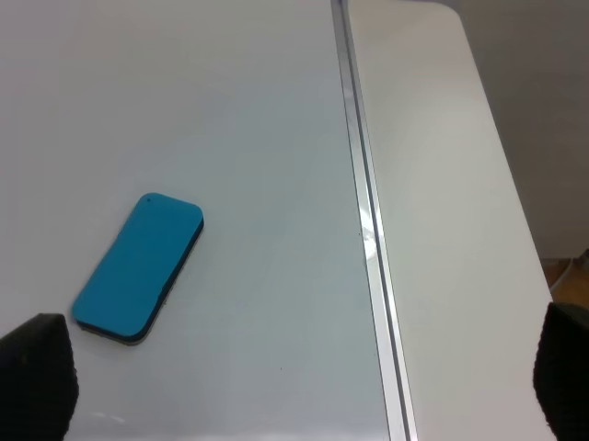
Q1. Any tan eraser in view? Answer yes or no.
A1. no

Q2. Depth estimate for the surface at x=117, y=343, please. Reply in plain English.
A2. Close to 35.9 cm.

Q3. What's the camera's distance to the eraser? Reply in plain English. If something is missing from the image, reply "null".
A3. Approximately 37.7 cm.

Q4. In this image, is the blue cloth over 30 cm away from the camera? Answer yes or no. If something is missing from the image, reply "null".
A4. null

